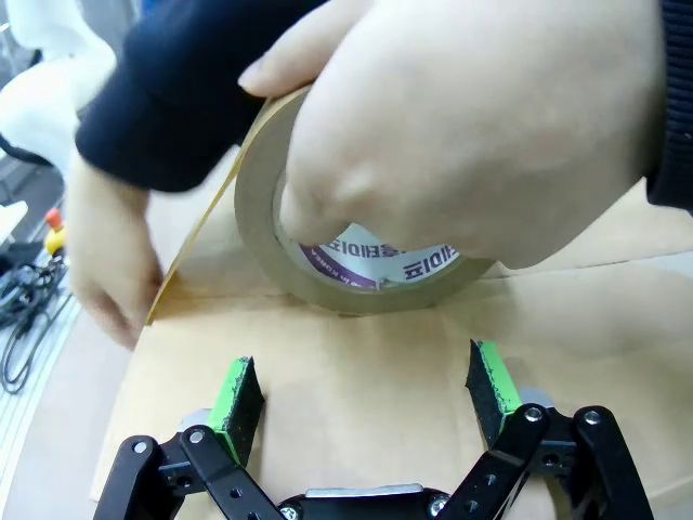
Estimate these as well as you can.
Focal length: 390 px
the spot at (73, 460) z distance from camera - 24.3 cm
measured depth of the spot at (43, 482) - 22.6 cm
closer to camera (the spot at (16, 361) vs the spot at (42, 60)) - the spot at (42, 60)
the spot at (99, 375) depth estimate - 30.7 cm
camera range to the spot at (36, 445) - 25.2 cm
